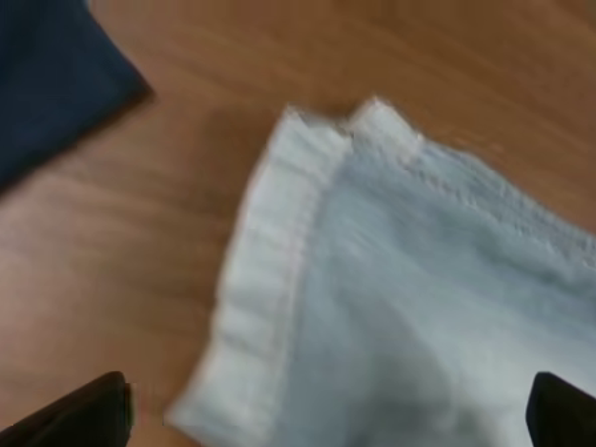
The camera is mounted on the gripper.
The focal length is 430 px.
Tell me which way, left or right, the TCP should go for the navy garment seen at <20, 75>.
Hmm, left.
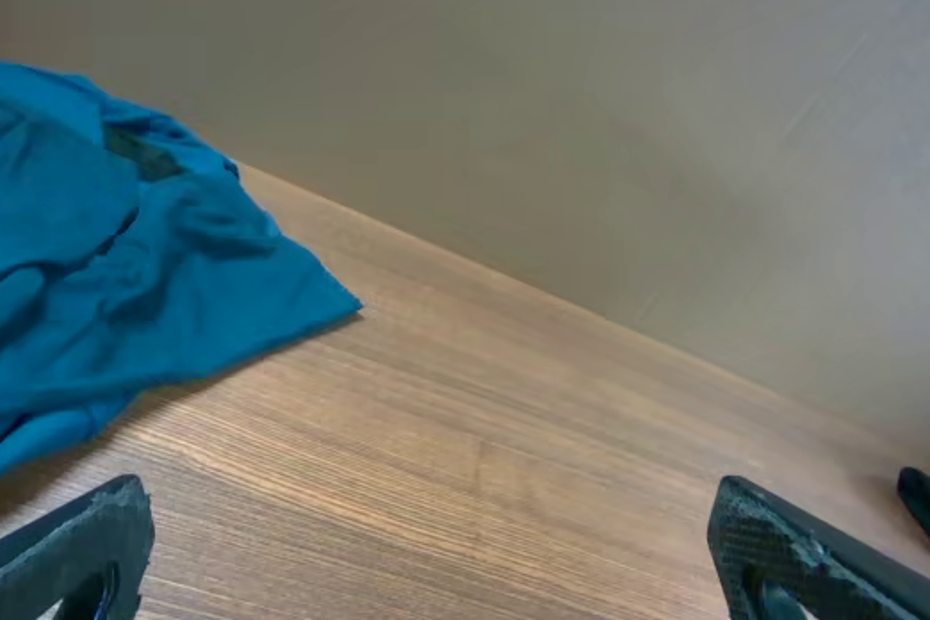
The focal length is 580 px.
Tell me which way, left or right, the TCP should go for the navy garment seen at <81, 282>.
Hmm, left.
